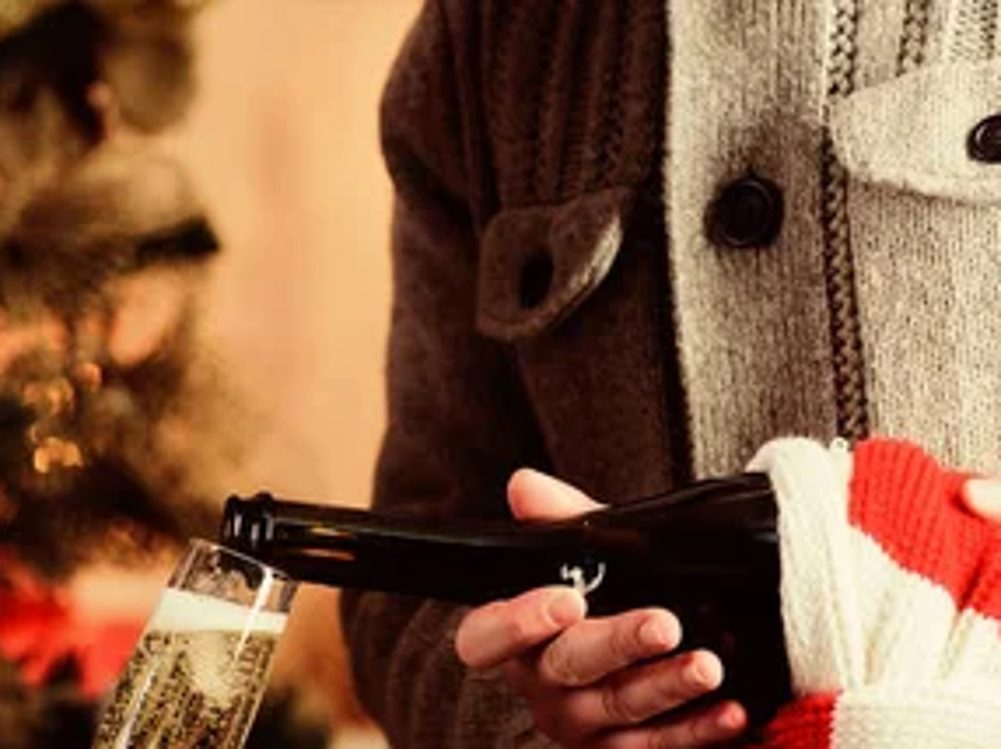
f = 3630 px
point [33, 355] compared to the champagne bottle, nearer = champagne bottle
estimated depth of point [796, 169] (feet) = 4
farther of point [176, 393] and point [449, 271] = point [176, 393]
the champagne bottle located at [586, 554]–point [176, 393] distance (feet) = 2
